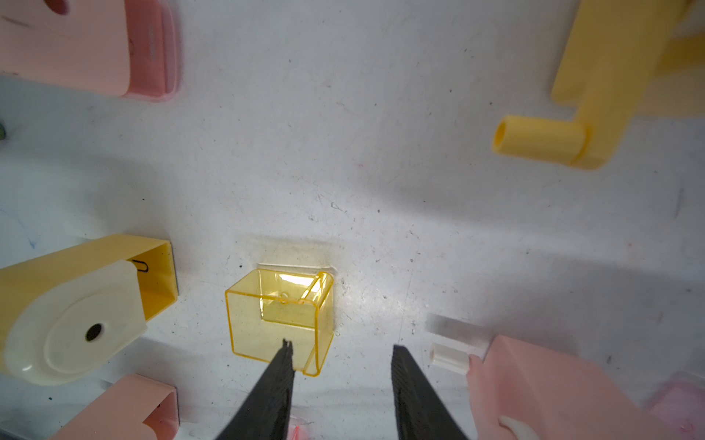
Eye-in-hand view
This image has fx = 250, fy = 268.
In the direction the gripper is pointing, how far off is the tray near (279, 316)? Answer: ~64 millimeters
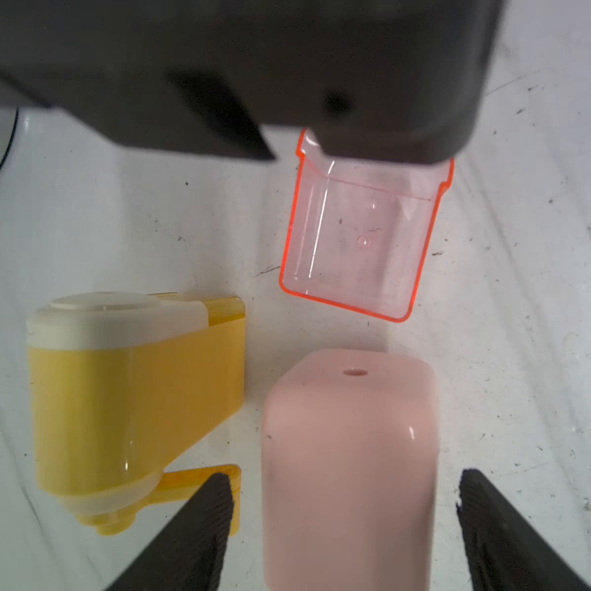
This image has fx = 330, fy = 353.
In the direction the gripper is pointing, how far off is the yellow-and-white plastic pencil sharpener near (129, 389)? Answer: ~28 millimeters
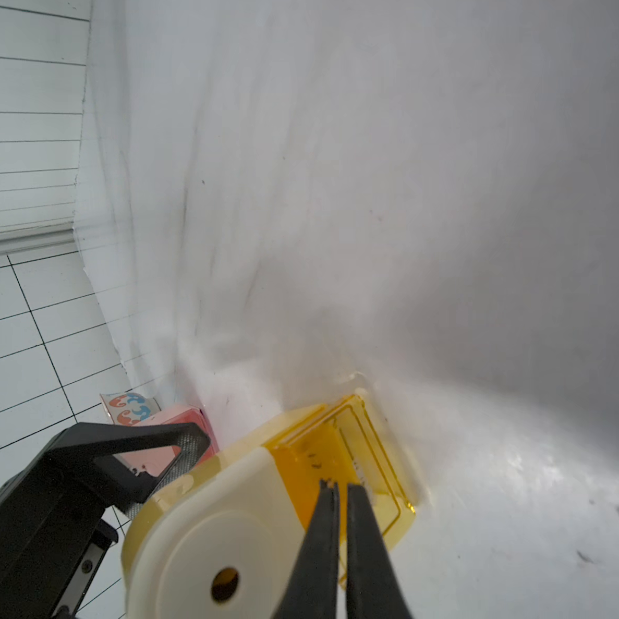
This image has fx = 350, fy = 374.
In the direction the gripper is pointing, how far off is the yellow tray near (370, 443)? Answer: ~32 millimeters
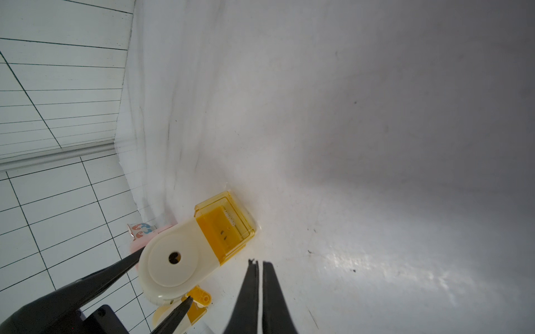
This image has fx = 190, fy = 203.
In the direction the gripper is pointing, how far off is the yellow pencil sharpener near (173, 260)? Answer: ~36 millimeters
